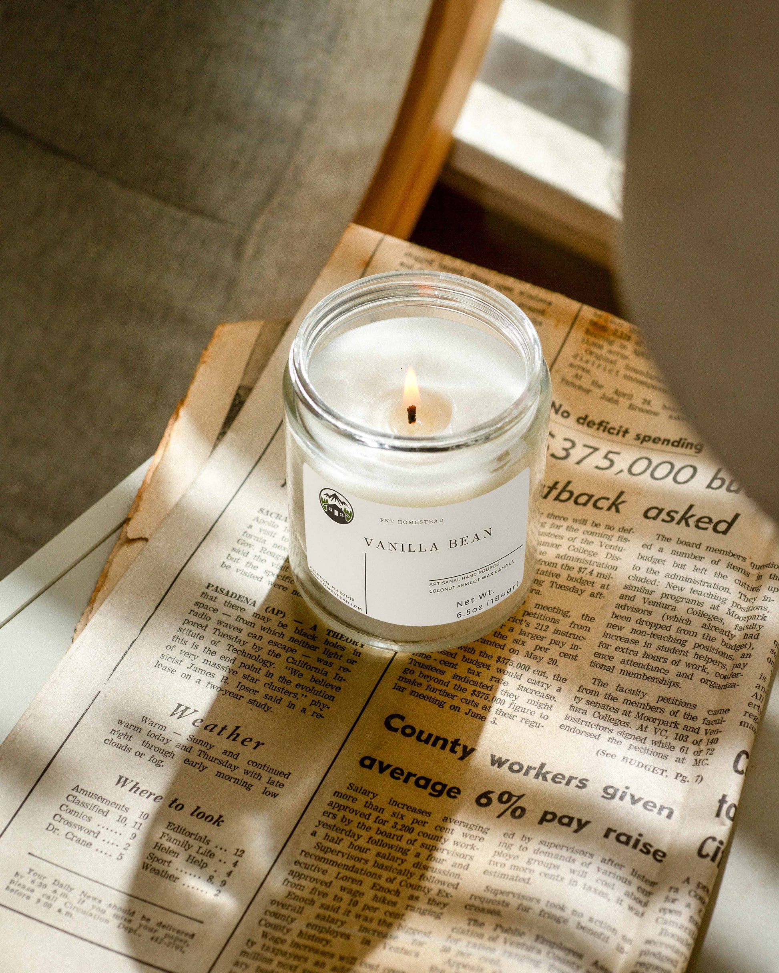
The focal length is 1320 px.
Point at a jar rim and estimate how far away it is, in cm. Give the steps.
Pixel: (430, 300)
Edges: (292, 346), (541, 352)
Span in the image = sqrt((541 - 292)^2 + (352 - 346)^2) = 249 px
True span ≈ 7.1 cm
Distance = focal length * true span / span in the image = 1320 * 7.1 / 249 = 37.6 cm
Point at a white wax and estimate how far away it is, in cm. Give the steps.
Pixel: (435, 366)
Edges: (309, 370), (525, 374)
Span in the image = sqrt((525 - 309)^2 + (374 - 370)^2) = 216 px
True span ≈ 6.1 cm
Distance = focal length * true span / span in the image = 1320 * 6.1 / 216 = 37.3 cm
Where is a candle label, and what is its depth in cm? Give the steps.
Pixel: (416, 552)
Edges: (307, 546), (523, 556)
Span in the image = sqrt((523 - 307)^2 + (556 - 546)^2) = 216 px
True span ≈ 5.9 cm
Distance = focal length * true span / span in the image = 1320 * 5.9 / 216 = 36.1 cm
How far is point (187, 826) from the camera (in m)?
0.35
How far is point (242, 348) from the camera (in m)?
0.46
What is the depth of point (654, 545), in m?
0.41
